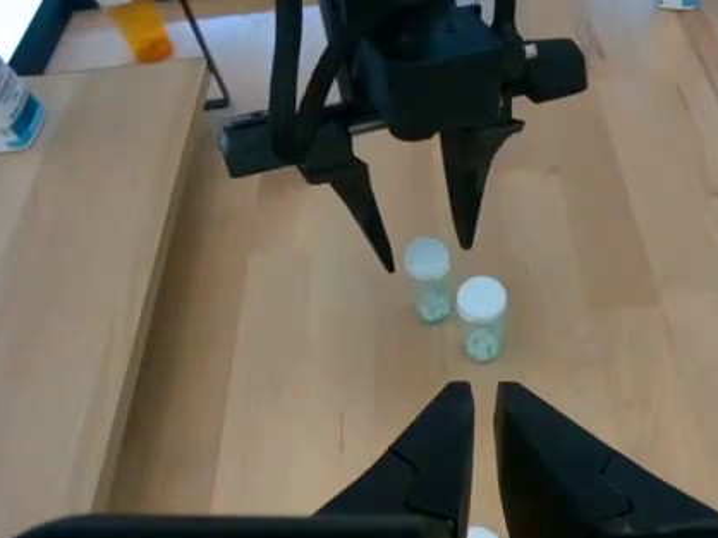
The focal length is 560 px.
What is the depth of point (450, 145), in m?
0.300
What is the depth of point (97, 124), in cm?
43.2
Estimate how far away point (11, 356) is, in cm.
32.8
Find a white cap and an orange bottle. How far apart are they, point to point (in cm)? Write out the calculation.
White cap: at (481, 298), depth ≈ 30.2 cm
Orange bottle: at (152, 43), depth ≈ 54.0 cm
Difference across the image ≈ 39.6 cm
Depth difference = 54.0 - 30.2 = 23.8 cm
Total distance = sqrt(difference across the image^2 + depth difference^2) = sqrt(39.6^2 + 23.8^2) = 46.2 cm
